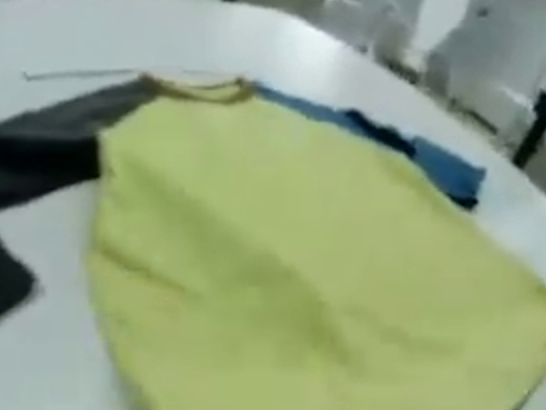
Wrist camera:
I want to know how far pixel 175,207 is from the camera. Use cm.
26.2 cm
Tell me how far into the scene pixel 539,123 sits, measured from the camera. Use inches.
33.2 in
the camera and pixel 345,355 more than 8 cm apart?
yep
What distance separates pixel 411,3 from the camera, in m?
3.821 m
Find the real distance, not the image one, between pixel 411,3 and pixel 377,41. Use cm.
174.6 cm
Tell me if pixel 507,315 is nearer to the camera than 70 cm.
yep
